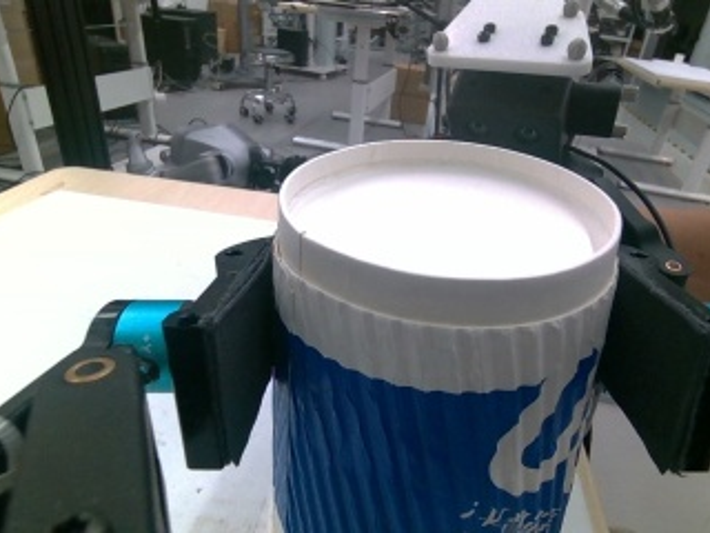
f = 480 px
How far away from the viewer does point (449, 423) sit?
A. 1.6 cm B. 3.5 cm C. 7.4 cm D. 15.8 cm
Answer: C
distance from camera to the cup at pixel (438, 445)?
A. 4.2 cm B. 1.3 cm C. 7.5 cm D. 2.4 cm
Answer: C
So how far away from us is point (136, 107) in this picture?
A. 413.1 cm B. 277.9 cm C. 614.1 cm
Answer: B
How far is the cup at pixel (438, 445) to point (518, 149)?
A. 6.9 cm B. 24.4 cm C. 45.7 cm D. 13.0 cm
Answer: D
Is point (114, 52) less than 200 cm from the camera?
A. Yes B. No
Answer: B
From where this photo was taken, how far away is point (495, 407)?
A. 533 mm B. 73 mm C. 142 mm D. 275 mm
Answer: B
